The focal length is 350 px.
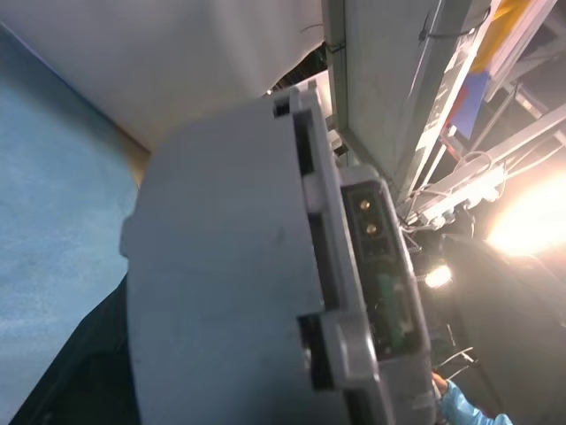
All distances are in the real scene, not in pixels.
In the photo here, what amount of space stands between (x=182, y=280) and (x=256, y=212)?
0.018m

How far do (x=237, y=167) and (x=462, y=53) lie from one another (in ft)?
1.001

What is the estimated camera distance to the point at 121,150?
543mm

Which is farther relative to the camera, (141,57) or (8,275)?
(141,57)

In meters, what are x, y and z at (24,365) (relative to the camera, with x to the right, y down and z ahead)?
(-0.144, 0.083, 0.189)

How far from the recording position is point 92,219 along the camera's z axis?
0.343 m

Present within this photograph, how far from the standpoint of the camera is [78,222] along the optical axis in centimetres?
31.8

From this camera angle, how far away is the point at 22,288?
216 mm

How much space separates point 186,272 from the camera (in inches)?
2.41

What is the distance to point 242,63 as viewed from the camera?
2.131ft

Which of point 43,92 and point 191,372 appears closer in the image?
point 191,372

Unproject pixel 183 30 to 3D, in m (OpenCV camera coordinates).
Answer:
(-0.157, -0.287, 0.529)

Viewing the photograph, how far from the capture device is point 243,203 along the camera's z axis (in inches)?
2.50

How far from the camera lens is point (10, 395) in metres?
0.173

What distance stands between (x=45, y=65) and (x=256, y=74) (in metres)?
0.367

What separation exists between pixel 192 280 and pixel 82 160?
415mm

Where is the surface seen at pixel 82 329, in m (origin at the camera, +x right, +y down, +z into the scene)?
(-0.039, 0.022, 0.065)

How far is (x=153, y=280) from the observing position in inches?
2.43

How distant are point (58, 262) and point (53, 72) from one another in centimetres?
35.2

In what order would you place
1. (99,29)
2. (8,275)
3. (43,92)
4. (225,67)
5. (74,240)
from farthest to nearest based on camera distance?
(225,67) > (99,29) > (43,92) > (74,240) > (8,275)

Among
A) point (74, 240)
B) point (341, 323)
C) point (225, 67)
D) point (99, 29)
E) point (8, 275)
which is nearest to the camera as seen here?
point (341, 323)

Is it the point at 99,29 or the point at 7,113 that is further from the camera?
the point at 99,29

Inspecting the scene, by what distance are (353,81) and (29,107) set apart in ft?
1.354
